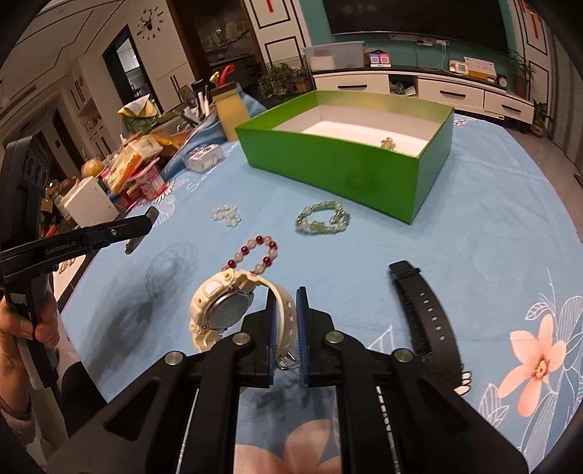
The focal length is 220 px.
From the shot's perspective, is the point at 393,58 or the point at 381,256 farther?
the point at 393,58

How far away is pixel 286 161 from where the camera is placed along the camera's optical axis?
0.908 feet

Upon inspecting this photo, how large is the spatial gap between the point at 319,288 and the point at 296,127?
1.078 feet

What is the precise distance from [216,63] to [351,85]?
209.2 cm

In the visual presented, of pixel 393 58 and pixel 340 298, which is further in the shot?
pixel 393 58

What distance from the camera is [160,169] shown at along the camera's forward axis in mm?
493

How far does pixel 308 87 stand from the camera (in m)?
1.657

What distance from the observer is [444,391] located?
1.70 inches

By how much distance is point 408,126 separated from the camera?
0.298 metres

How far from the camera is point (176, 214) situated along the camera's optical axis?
1.051 ft

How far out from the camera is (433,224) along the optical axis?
18.9 cm

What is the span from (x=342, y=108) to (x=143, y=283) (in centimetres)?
43.5

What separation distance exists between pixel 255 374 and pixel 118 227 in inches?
6.53

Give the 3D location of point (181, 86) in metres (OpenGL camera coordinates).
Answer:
(-1.330, 1.873, -2.090)

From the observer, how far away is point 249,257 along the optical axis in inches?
8.69

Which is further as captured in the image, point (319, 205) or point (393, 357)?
point (319, 205)

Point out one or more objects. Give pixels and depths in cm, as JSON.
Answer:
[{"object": "box", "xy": [328, 174], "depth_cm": 23.7}, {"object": "white watch", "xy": [226, 306], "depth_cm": 11.9}]

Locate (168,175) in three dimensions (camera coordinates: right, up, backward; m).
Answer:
(-0.261, 0.136, -0.428)
